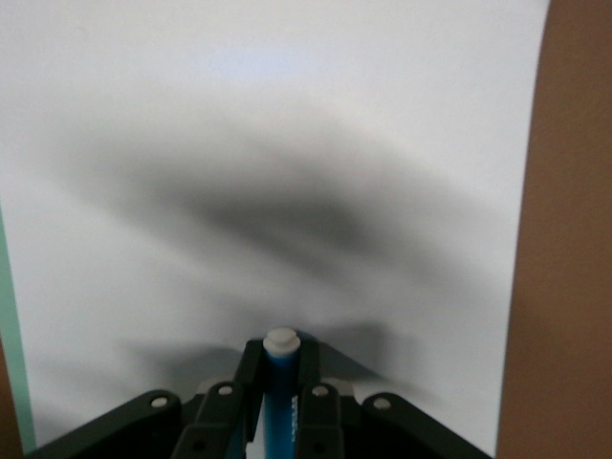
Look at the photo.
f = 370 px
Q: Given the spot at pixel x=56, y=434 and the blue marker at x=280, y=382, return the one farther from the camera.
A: The spot at pixel x=56, y=434.
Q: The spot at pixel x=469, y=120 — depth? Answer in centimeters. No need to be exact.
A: It's roughly 14 cm from the lens.
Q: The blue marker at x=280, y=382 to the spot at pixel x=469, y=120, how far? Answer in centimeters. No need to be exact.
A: I'd say 13 cm.
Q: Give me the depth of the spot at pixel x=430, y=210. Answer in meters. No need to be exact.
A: 0.15 m or so.
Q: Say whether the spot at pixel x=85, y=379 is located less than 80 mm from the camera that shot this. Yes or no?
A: no
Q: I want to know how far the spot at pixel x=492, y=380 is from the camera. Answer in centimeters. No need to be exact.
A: It's 16 cm away.
